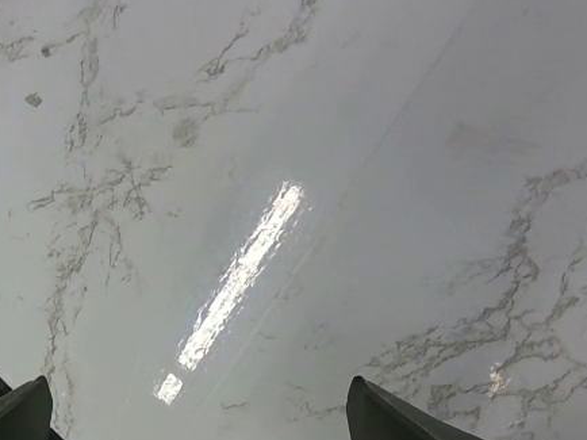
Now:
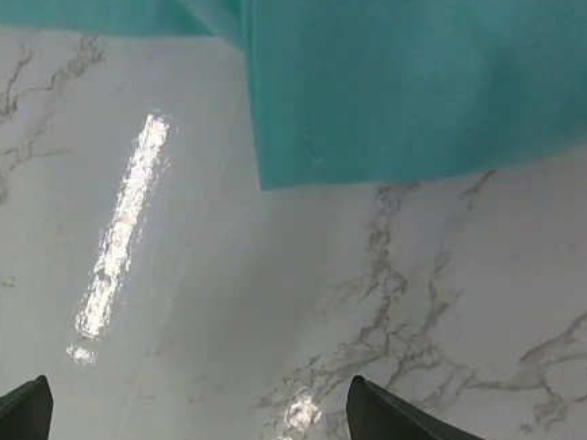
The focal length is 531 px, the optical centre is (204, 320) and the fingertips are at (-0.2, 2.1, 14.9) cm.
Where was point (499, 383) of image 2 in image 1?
out of view
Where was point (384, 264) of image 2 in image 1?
[520, 250]
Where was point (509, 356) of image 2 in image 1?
out of view
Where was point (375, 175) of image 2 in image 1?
[528, 166]
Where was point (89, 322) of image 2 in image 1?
[232, 259]
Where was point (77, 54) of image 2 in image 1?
[285, 34]
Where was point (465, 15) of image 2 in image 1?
out of view
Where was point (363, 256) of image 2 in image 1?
[500, 239]
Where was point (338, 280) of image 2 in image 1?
[471, 258]
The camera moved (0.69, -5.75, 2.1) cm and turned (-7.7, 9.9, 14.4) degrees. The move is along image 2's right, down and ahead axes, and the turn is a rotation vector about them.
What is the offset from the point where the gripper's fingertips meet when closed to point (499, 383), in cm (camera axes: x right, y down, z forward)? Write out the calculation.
Match in image 1: out of view, so can't triangulate
Estimated depth: about 18.7 cm
Right of the camera = (x - centre x) * depth / focal length = (499 - 204) * 18.7 / 531 = 10.4 cm
Down from the camera = (y - centre y) * depth / focal length = (383 - 320) * 18.7 / 531 = 2.2 cm
Offset = (right, down, depth) - fingertips = (10.4, 2.2, 18.7) - (-0.2, 2.1, 14.9) = (10.6, 0.1, 3.8) cm
Between the fingers? no
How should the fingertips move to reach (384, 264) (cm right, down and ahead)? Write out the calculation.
Match in image 1: (520, 250)
Lens distortion: small
Corrected for the turn = (520, 250) rotated by (7.7, -9.9, -14.4) degrees = (382, 122)
Parallax in y = 122 - 264 = -142 px
Pixels from centre = 122 - 320 = -198 px
Depth = (focal length * move down - pixels from centre * move ahead) / parallax = (531 * (-5.75) - (-198) * 2.1) / (-142) = (-3053.25 - (-415.8)) / (-142) = -2637.45 / (-142) = 18.6 cm
Right of the camera = (x - centre x) * depth / focal length = (384 - 204) * 18.6 / 531 = 6.3 cm
Down from the camera = (y - centre y) * depth / focal length = (264 - 320) * 18.6 / 531 = -2.0 cm
Offset = (right, down, depth) - fingertips = (6.3, -2.0, 18.6) - (-0.2, 2.1, 14.9) = (6.5, -4.1, 3.7) cm
Between the fingers? no
